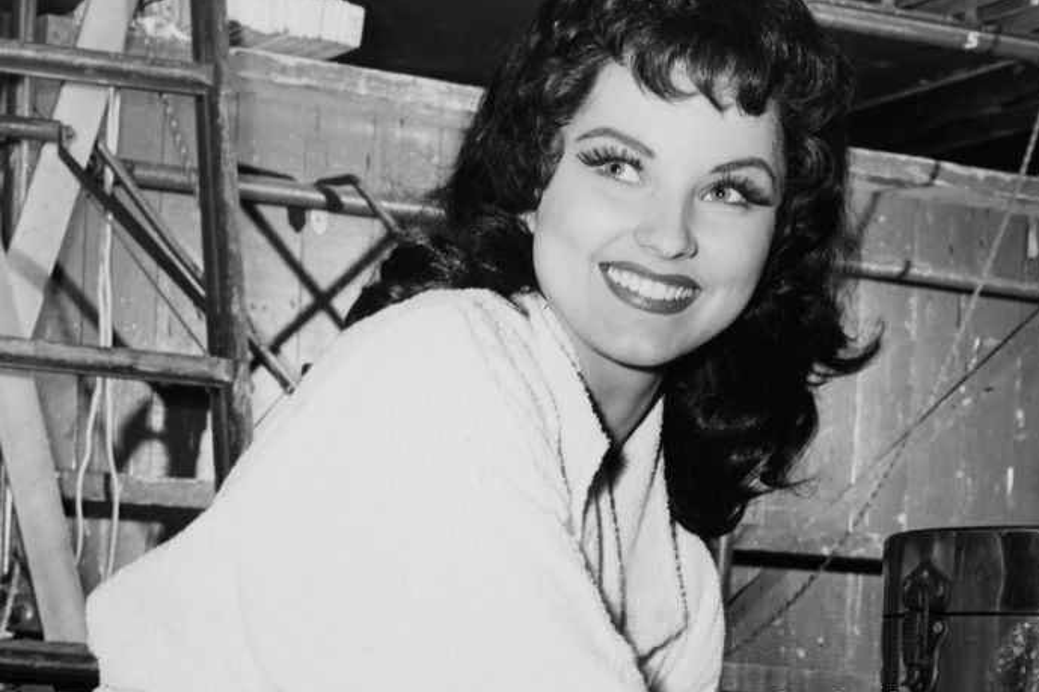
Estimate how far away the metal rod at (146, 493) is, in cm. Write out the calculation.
Opposite edges: (60, 486), (213, 497)
Physical span: about 26.8 cm
Span in the image = sqrt((213 - 60)^2 + (497 - 486)^2) = 153 px
Focal length: about 2310 px
Distance = focal length * physical span / span in the image = 2310 * 26.8 / 153 = 404.6 cm
